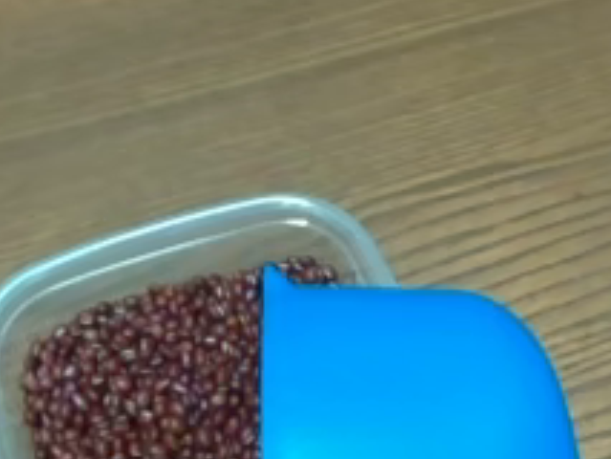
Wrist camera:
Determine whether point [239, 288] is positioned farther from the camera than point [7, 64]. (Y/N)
N.
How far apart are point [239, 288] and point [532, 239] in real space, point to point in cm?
14 cm.
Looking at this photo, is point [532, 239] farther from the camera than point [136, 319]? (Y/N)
Y.
